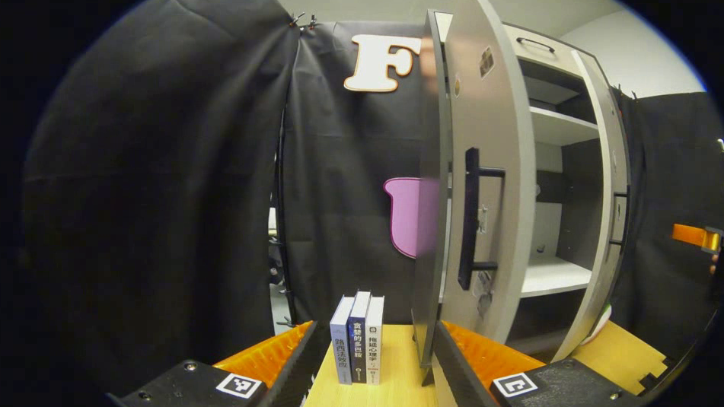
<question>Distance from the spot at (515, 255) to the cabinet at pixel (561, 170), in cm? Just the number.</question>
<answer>71.4</answer>
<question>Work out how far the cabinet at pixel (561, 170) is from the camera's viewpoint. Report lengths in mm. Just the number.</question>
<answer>602</answer>
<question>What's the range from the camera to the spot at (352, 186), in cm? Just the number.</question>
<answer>74.8</answer>
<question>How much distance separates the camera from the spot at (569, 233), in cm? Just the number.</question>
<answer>55.5</answer>
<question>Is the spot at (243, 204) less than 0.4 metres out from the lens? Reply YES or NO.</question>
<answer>NO</answer>
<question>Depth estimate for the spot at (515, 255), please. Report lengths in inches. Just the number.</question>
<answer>6.5</answer>
